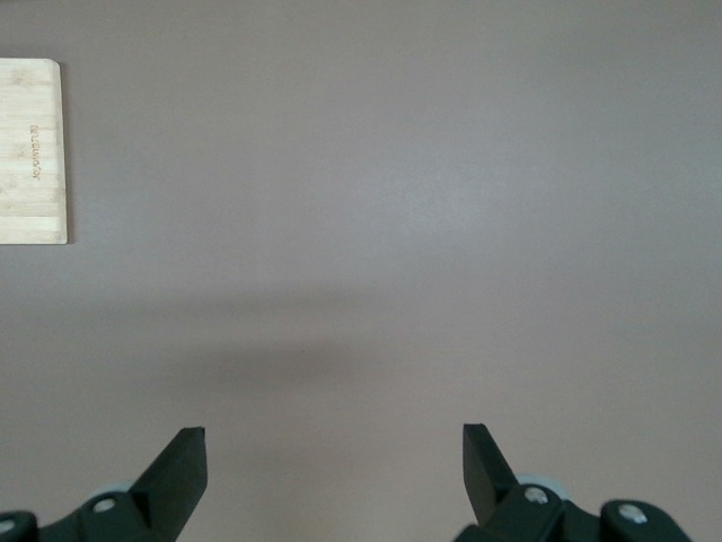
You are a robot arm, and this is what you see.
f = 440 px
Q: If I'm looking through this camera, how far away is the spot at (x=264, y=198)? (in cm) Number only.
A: 58.8
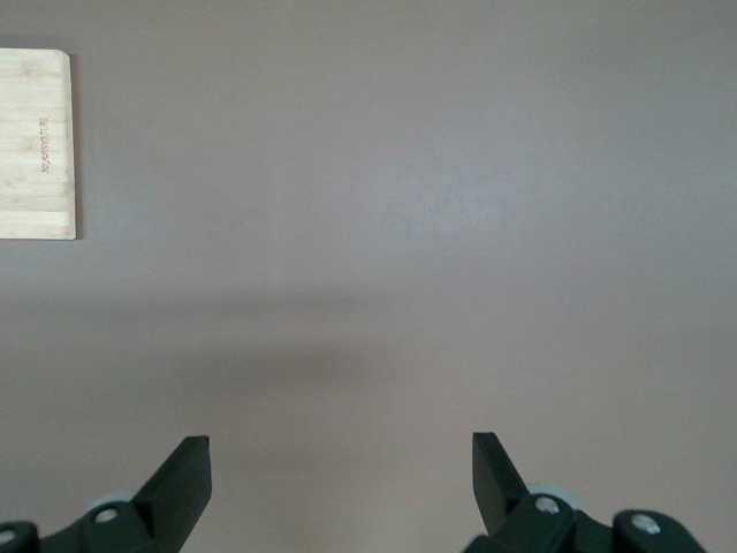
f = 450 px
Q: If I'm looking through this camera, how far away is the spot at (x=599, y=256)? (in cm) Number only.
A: 59.0
